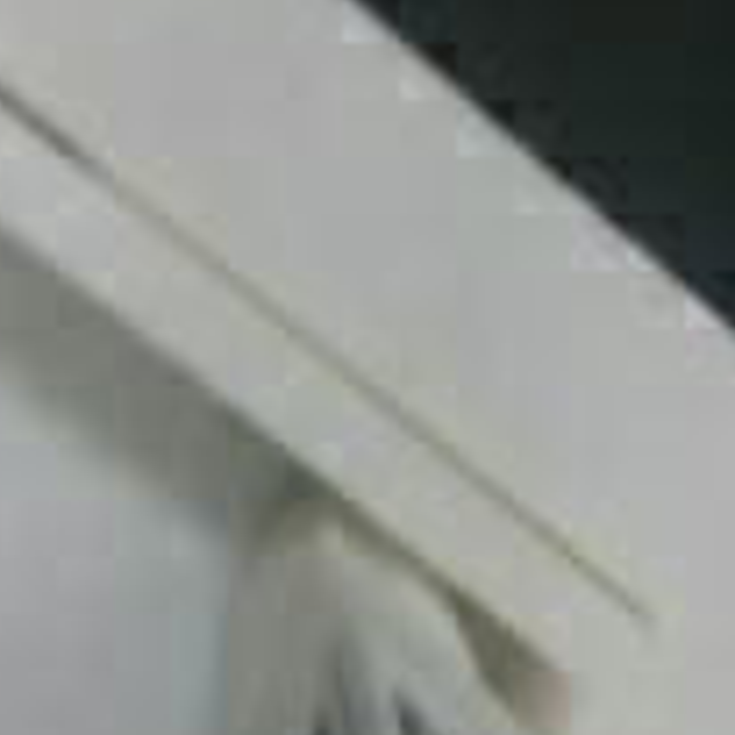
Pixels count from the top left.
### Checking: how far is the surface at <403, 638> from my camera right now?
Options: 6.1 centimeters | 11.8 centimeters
11.8 centimeters

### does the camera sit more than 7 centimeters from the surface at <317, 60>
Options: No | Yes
Yes

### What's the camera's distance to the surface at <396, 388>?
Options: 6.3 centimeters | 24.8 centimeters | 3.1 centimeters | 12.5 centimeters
12.5 centimeters

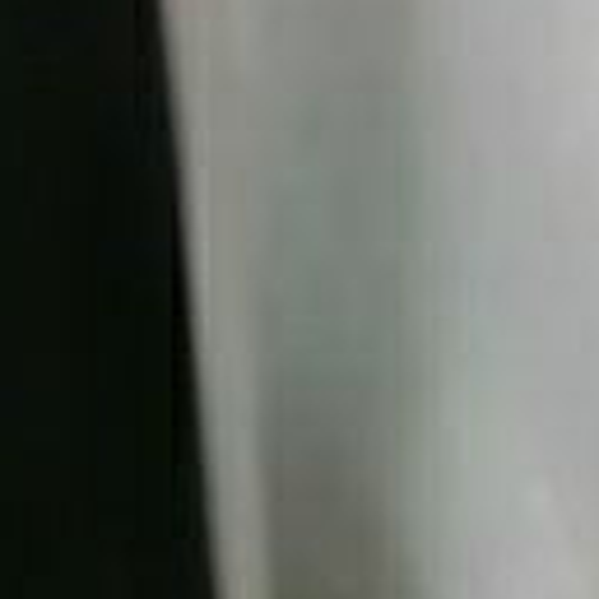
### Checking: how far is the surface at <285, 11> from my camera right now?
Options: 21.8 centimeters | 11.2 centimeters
11.2 centimeters

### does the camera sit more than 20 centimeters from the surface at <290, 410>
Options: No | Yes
No

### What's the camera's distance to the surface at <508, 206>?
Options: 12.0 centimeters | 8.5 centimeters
12.0 centimeters

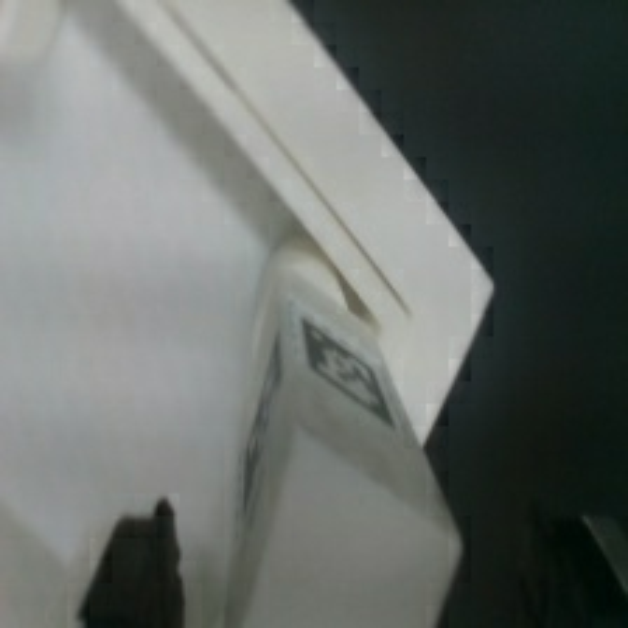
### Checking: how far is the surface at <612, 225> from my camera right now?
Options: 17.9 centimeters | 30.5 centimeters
17.9 centimeters

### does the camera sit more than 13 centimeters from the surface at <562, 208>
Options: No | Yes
Yes

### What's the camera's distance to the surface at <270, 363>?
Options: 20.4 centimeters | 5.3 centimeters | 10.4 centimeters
10.4 centimeters

